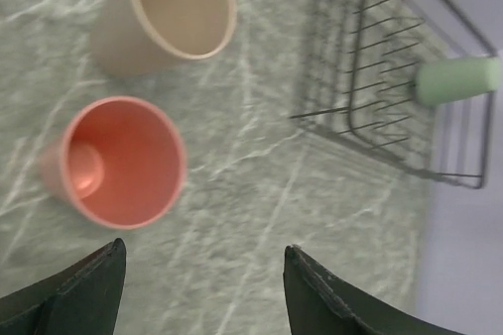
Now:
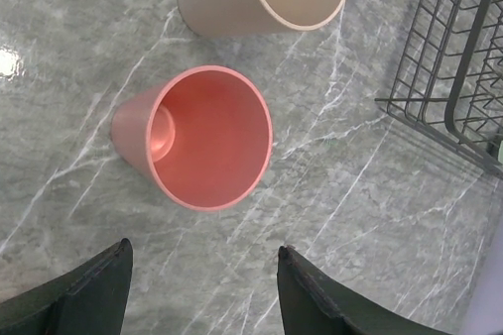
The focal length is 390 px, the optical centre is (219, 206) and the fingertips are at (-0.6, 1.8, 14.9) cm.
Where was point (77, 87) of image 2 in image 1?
out of view
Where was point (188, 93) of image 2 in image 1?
[102, 127]
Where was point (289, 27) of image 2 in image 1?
[185, 57]
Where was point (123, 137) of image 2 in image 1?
[47, 174]
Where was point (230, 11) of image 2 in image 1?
[133, 50]
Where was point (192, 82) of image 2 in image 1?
[102, 114]
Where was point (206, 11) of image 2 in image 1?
[114, 53]
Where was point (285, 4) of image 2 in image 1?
[184, 40]
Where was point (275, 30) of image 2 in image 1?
[176, 62]
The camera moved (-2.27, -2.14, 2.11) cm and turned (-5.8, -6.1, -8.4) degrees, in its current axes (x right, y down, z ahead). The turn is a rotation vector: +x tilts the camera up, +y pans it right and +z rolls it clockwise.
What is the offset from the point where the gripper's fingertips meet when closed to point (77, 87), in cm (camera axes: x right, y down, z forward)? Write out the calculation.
Same point in image 1: out of view, so can't triangulate
Estimated depth ≈ 30.9 cm
Right of the camera ≈ -11.4 cm
Down from the camera ≈ -9.5 cm
Offset = (right, down, depth) - fingertips = (-11.4, -9.5, 30.9) - (-0.6, 1.8, 14.9) = (-10.8, -11.3, 16.0) cm
Would closing now pinch that exact spot? no
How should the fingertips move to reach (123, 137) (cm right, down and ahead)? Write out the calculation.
Same point in image 1: (47, 174)
Lens distortion: small
With the camera's turn undone = (47, 174) rotated by (5.8, 6.1, 8.4) degrees = (101, 115)
Disparity in x = 101 - 123 = -22 px
Pixels from centre = 101 - 219 = -118 px
Depth = (focal length * move right - pixels from centre * move ahead) / disparity = (390 * (-2.27) - (-118) * 2.11) / (-22) = (-885.3 - (-248.98)) / (-22) = -636.32 / (-22) = 28.9 cm
Right of the camera = (x - centre x) * depth / focal length = (123 - 219) * 28.9 / 390 = -7.1 cm
Down from the camera = (y - centre y) * depth / focal length = (137 - 206) * 28.9 / 390 = -5.1 cm
Offset = (right, down, depth) - fingertips = (-7.1, -5.1, 28.9) - (-0.6, 1.8, 14.9) = (-6.5, -6.9, 14.0) cm
Would closing now pinch that exact spot? no
